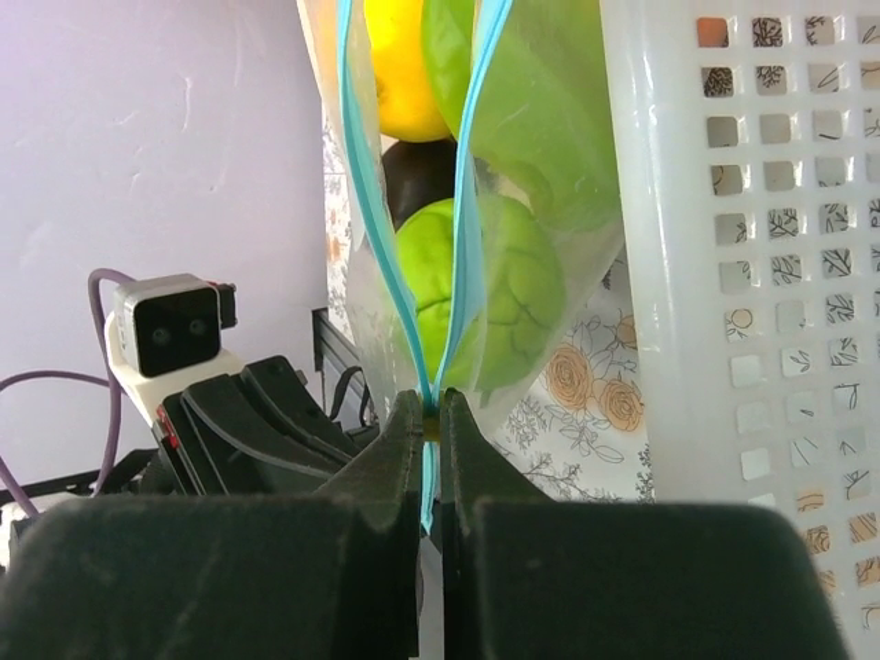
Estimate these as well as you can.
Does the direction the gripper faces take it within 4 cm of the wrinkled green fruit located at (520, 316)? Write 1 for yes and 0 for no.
1

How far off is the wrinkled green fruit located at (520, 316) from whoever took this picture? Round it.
Roughly 17 cm

